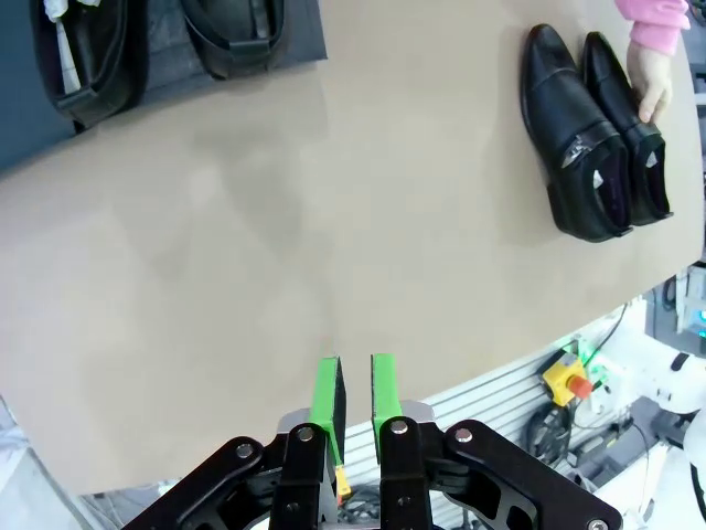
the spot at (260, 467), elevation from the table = 0.308 m
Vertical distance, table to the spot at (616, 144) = 0.094 m
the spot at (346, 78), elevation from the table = 0.000 m
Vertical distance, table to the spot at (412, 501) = 0.335 m
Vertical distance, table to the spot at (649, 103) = 0.092 m
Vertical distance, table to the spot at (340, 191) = 0.000 m
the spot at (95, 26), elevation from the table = 0.117 m
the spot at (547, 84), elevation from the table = 0.037 m
